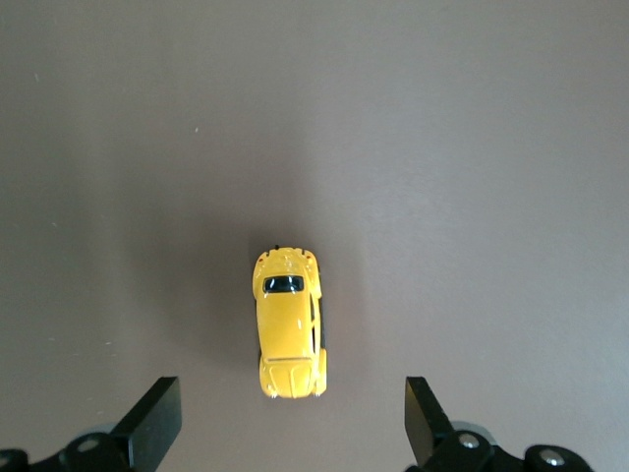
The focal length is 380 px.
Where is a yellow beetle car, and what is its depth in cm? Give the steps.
Location: (287, 282)
Opposite edges: (283, 247), (295, 397)
Size in pixels = sqrt((295 - 283)**2 + (397 - 247)**2) = 150 px
True size ~ 10.1 cm
Depth = focal length * true size / size in pixels = 380 * 10.1 / 150 = 25.6 cm
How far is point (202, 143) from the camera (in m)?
0.266
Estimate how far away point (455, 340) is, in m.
0.278
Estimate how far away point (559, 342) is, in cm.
27.5
